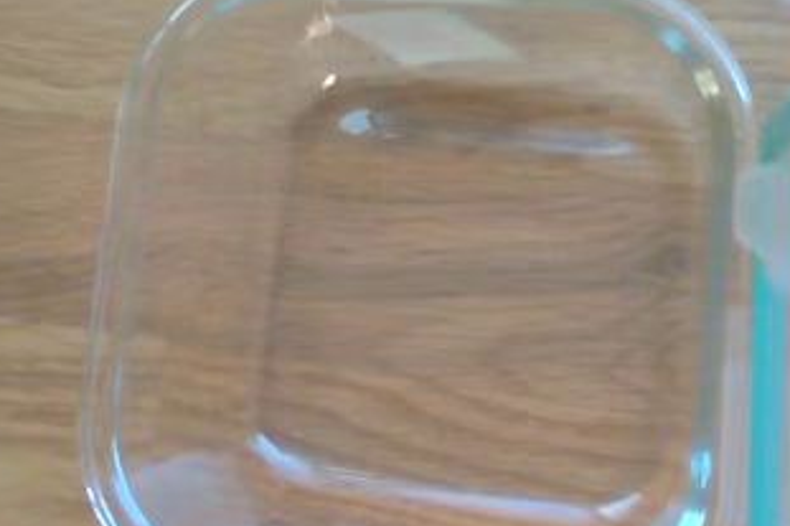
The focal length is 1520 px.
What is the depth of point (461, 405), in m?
0.340
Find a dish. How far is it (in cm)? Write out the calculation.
Position in the image: (412, 329)
Opposite edges: (96, 270), (723, 335)
Apparent size = √((723 − 96)² + (335 − 270)²) = 630 px
Real size ≈ 14.9 cm
Depth = focal length × real size / apparent size = 1520 × 14.9 / 630 = 35.9 cm
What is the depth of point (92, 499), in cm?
35.8
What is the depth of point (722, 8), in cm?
33.9
